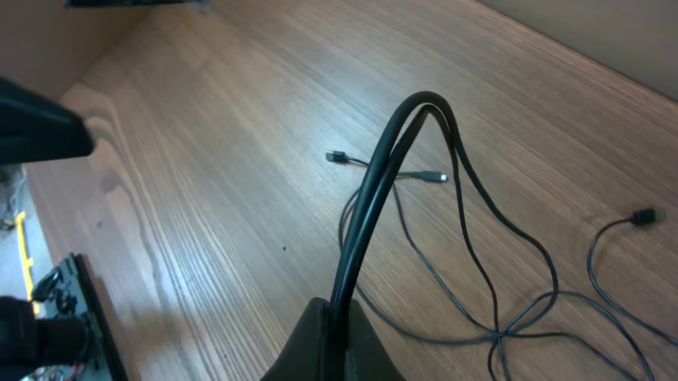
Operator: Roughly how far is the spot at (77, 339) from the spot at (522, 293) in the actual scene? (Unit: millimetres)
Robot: Just about 572 mm.
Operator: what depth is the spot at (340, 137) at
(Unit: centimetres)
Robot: It's about 49.5 cm away.
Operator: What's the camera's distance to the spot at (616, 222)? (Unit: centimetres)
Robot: I'd say 35.7 cm.
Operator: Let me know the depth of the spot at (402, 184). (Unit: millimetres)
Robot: The camera is 444 mm from the spot at (402, 184).
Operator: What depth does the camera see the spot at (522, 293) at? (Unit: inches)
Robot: Estimated at 14.3 in.
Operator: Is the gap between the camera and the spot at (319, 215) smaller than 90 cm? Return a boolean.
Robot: true
